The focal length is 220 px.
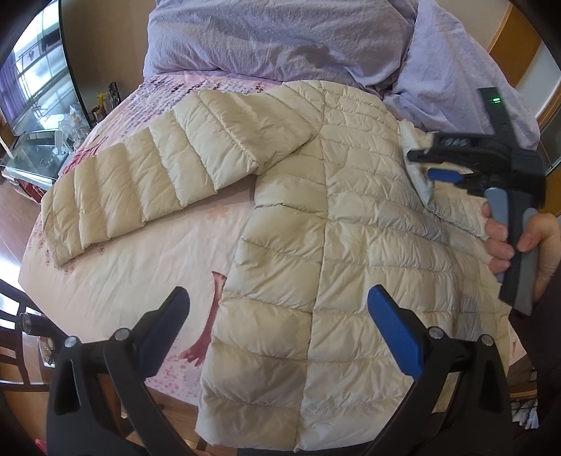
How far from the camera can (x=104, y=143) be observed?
248 millimetres

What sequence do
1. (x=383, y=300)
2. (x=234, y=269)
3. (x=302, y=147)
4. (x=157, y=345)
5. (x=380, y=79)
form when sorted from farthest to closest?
(x=380, y=79), (x=302, y=147), (x=234, y=269), (x=383, y=300), (x=157, y=345)

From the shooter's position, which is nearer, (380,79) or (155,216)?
(155,216)

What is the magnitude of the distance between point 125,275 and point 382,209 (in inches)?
11.29

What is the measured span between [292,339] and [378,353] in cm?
8.6

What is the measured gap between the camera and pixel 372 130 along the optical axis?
1.016 feet

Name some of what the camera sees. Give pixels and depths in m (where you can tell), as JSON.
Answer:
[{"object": "rumpled lilac duvet", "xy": [280, 42]}, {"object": "dark wooden chair", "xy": [17, 333]}, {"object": "glass cabinet", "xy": [31, 140]}, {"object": "pink floral sheet", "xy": [140, 274], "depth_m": 0.182}]

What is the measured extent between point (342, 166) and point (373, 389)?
0.256m

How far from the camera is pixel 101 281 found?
16.8cm

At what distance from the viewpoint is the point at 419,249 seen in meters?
0.207

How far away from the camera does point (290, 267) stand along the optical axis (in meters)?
0.184

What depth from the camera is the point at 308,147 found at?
26.9 centimetres

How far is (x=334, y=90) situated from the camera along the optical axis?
0.328 m

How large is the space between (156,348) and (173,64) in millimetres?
519

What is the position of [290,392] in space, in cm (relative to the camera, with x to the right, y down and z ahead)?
(0.9, 13.6, 14.3)

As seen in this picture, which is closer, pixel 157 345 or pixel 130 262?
pixel 157 345

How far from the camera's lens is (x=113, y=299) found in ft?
0.536

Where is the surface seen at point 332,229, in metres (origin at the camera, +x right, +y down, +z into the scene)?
(0.052, 0.001, 0.207)
